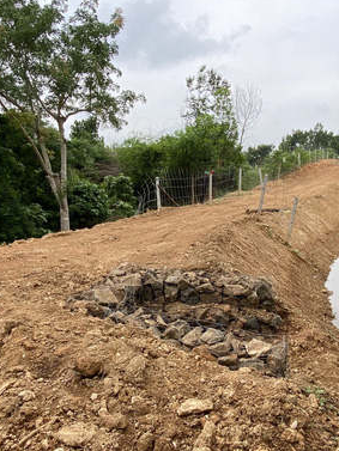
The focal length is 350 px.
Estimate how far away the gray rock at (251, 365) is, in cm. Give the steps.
Endpoints: (238, 360), (265, 367)
Actual size: about 22.4 cm
Size in pixels = sqrt((265 - 238)^2 + (367 - 360)^2) = 28 px
Depth = focal length * actual size / size in pixels = 350 * 22.4 / 28 = 280.0 cm
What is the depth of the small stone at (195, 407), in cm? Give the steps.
Endpoints: (176, 410), (213, 405)
Actual size: about 22.2 cm
Size in pixels = sqrt((213 - 176)^2 + (410 - 405)^2) = 37 px
Depth = focal length * actual size / size in pixels = 350 * 22.2 / 37 = 210.0 cm
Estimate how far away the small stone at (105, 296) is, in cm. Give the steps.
Endpoints: (94, 296), (116, 296)
Actual size: about 24.0 cm
Size in pixels = 116 - 94 = 22 px
Depth = focal length * actual size / size in pixels = 350 * 24.0 / 22 = 381.8 cm
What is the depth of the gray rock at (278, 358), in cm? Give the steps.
Endpoints: (279, 343), (276, 376)
Actual size: about 27.3 cm
Size in pixels = sqrt((279 - 276)^2 + (376 - 343)^2) = 33 px
Depth = focal length * actual size / size in pixels = 350 * 27.3 / 33 = 289.5 cm
